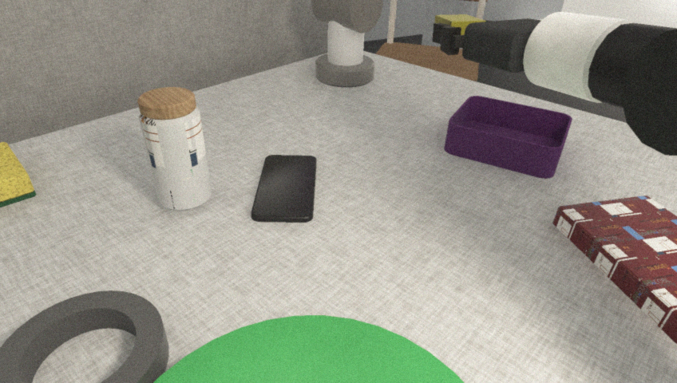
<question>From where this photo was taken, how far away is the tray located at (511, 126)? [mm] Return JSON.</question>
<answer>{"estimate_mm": 710}</answer>
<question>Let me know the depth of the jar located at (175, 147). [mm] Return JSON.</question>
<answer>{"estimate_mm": 462}</answer>
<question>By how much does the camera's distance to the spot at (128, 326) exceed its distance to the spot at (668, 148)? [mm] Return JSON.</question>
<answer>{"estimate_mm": 103}</answer>
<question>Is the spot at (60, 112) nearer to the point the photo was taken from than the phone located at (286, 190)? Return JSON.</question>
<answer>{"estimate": false}</answer>
